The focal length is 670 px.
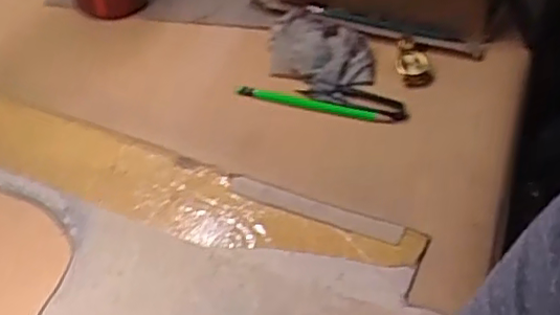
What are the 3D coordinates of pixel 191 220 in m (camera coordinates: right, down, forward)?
(-0.066, 0.046, 0.492)

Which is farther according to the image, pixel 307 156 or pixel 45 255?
pixel 307 156

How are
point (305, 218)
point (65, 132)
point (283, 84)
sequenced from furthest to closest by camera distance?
1. point (283, 84)
2. point (65, 132)
3. point (305, 218)

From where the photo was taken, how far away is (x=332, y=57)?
61.5cm

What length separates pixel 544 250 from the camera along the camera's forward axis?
9.50 inches

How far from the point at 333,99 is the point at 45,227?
0.260 meters

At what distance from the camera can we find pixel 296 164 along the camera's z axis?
52.0 cm

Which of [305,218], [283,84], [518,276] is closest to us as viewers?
[518,276]

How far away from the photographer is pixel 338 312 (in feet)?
1.428

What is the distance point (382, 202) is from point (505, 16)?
265 mm

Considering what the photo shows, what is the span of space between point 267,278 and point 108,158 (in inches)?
6.68

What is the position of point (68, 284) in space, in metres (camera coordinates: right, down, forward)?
(-0.141, 0.085, 0.447)

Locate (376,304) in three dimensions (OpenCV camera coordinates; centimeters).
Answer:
(6.4, 9.7, 44.1)

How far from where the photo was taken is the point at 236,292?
1.460ft

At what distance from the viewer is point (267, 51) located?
0.663 m

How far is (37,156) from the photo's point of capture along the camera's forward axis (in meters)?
0.547

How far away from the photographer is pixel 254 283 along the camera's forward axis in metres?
0.450

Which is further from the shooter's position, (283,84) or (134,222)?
(283,84)

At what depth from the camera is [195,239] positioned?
48.1 cm

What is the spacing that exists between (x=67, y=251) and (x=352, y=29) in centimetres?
34.1

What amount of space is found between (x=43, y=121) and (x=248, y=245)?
0.709 ft
